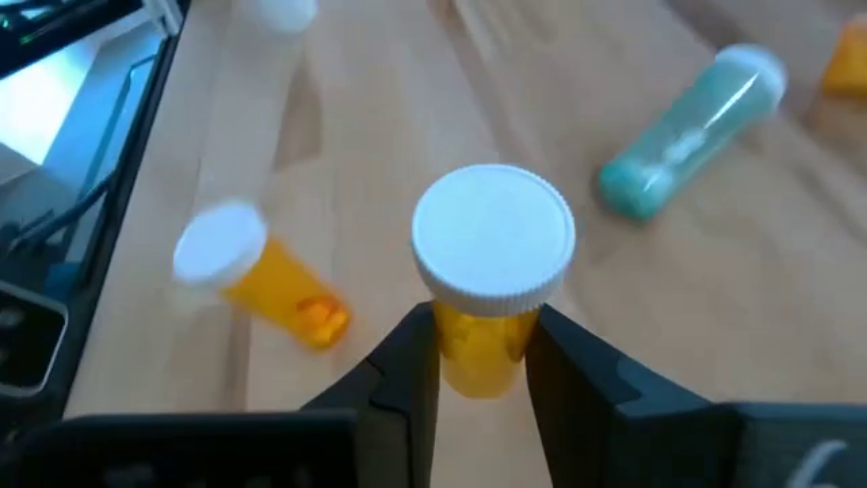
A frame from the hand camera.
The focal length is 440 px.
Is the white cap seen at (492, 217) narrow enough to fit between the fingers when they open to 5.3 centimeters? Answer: Yes.
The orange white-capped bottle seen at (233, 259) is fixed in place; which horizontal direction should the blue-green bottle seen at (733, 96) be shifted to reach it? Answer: Left.
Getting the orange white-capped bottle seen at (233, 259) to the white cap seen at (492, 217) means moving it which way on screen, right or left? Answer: Right.
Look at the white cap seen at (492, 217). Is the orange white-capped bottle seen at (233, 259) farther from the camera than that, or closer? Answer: Farther.
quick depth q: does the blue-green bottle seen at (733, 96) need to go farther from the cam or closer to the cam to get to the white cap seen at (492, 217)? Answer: Closer.
